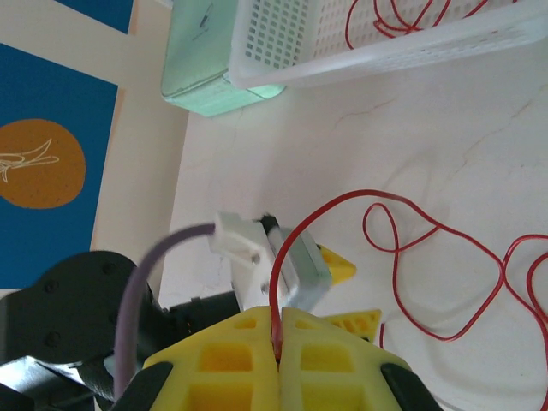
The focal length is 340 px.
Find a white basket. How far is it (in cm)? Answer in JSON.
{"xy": [288, 42], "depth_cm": 45.2}
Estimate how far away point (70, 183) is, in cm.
63.2
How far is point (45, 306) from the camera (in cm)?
15.7
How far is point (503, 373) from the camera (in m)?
0.263
